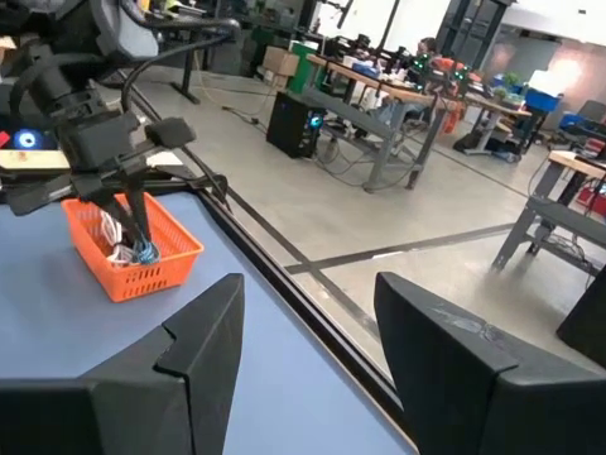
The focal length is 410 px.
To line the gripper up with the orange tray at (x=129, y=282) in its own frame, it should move 173 mm to the left and 158 mm down.
